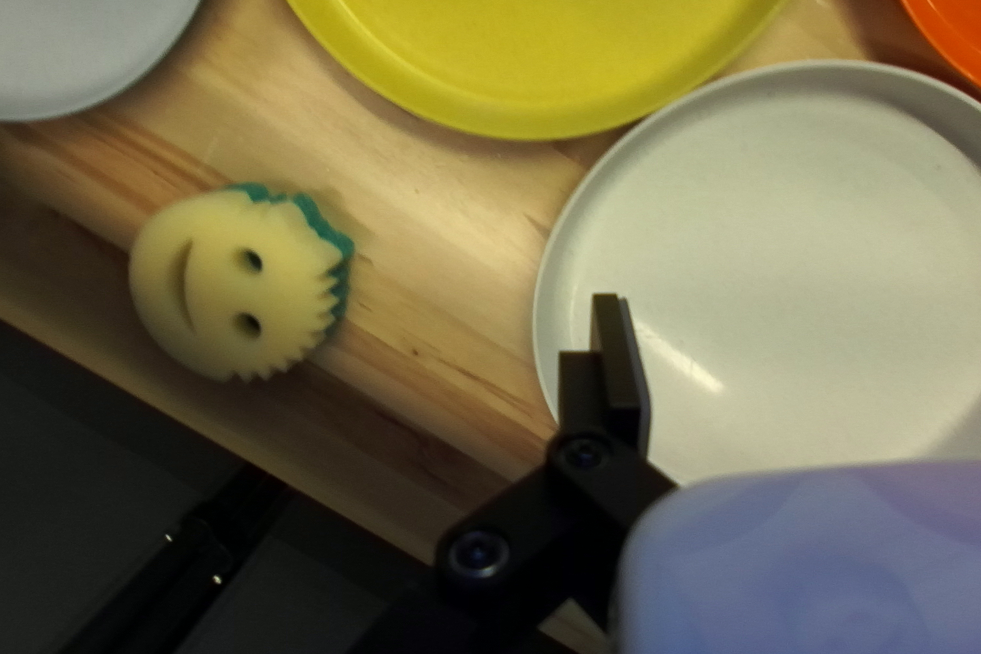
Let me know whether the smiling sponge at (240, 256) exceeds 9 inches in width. no
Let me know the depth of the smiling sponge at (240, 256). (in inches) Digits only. 13.3
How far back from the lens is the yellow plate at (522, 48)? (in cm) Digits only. 32.2
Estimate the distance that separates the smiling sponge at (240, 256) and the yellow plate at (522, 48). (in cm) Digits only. 16.8
